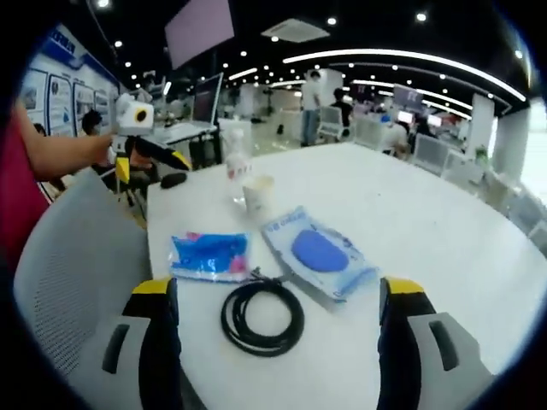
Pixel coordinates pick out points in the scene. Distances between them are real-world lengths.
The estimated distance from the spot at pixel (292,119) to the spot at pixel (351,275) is 468.1 cm.
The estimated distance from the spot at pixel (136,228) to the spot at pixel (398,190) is 77.8 cm.
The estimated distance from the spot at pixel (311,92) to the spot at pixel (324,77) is 166.1 cm.
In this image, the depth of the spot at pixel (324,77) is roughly 403.3 cm.
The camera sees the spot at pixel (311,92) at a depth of 313.0 cm.
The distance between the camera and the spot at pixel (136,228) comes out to 32.3 cm.
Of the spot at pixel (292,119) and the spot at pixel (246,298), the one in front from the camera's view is the spot at pixel (246,298).
